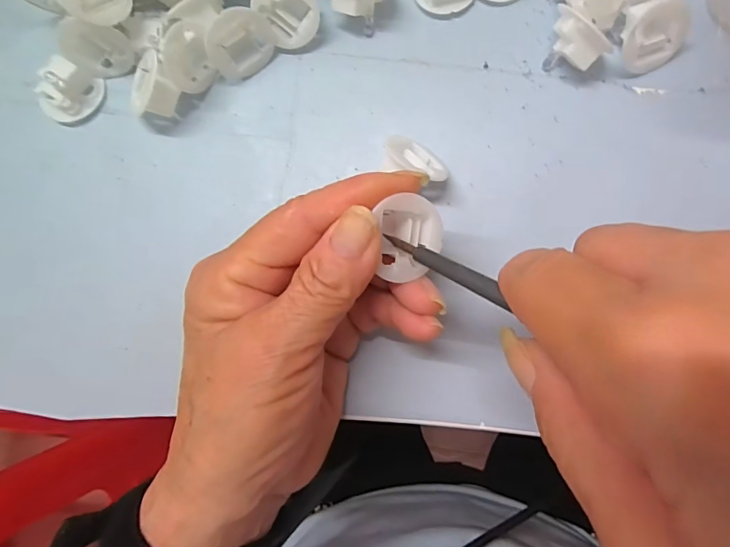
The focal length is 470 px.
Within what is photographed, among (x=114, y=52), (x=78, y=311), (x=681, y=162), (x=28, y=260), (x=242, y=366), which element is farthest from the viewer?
(x=78, y=311)

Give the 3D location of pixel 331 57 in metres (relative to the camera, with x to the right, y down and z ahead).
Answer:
(-0.016, -0.112, 0.233)

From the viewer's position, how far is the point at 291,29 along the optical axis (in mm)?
228

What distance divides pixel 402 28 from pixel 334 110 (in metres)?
0.06

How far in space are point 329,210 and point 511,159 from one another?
10.5cm

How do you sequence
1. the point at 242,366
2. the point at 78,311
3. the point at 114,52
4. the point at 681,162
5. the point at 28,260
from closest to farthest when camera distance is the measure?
1. the point at 242,366
2. the point at 681,162
3. the point at 114,52
4. the point at 28,260
5. the point at 78,311

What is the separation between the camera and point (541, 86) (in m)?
0.21

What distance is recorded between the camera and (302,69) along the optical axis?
234 mm

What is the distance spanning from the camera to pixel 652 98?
0.677ft

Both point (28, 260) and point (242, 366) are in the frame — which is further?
point (28, 260)

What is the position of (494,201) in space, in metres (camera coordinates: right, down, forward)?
(0.062, -0.035, 0.216)

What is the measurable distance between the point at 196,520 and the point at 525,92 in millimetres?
220

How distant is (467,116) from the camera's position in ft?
0.72

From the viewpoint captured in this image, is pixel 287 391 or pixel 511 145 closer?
pixel 287 391

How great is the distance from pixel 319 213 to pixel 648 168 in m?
0.16

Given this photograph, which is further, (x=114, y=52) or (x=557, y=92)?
(x=114, y=52)

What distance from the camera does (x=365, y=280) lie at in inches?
6.41

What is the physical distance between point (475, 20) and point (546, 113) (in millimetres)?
60

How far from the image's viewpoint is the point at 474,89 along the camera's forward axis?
22.1cm

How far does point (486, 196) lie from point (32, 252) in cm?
26.0

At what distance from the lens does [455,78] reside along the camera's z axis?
22.2 cm

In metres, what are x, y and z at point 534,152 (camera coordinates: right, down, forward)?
(0.082, -0.058, 0.214)

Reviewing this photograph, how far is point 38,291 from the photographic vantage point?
29.7cm
